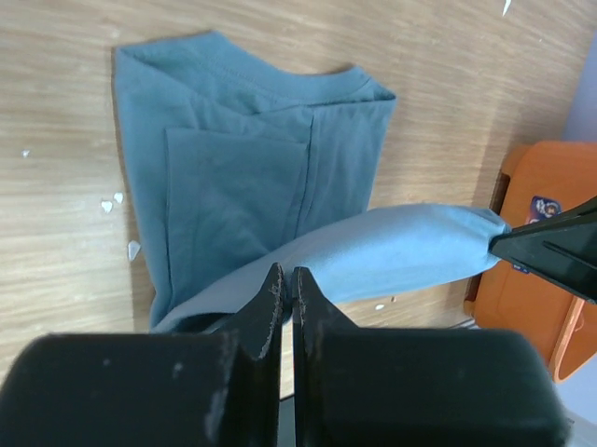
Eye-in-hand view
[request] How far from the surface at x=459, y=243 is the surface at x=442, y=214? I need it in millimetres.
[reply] about 24 mm
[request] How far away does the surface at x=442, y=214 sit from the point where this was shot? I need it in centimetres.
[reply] about 25.0 cm
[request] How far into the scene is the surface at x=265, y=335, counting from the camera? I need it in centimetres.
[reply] about 7.7 cm
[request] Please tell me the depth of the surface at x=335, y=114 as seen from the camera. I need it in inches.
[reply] about 14.2 in
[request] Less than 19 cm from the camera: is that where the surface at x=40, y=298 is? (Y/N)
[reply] N
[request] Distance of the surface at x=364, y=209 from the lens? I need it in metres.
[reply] about 0.428 m
